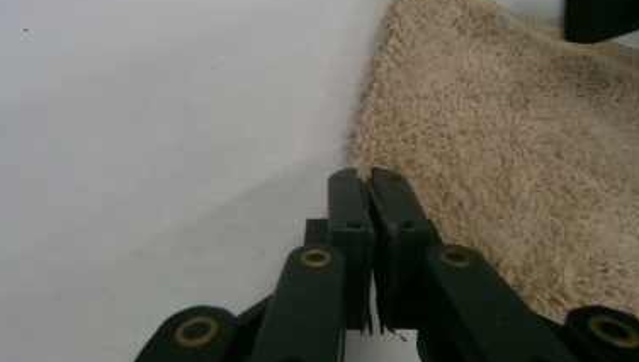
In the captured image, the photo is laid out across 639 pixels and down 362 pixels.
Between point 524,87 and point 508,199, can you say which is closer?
point 508,199

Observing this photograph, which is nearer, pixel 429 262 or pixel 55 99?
pixel 429 262

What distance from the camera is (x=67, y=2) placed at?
0.135 metres

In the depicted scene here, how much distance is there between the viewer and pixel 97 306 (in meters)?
0.096

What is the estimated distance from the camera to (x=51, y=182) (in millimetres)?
107

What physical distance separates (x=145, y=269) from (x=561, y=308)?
11.5cm

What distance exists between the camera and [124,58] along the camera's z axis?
130 millimetres

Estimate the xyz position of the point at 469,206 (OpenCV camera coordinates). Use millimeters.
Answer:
(46, 8, 112)

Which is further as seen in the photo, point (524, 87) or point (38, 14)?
point (524, 87)

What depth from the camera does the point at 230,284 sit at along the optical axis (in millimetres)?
105

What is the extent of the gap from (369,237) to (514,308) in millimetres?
28

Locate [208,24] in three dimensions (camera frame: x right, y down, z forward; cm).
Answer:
(-4.3, -6.1, 14.4)

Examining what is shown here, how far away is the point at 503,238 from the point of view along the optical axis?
10.8cm

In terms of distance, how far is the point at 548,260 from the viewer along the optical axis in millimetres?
106

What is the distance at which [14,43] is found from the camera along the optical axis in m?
0.123

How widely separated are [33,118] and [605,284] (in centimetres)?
17.8

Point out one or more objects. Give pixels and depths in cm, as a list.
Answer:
- towel (542, 170): 12.9 cm

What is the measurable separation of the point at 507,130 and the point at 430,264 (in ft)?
0.314
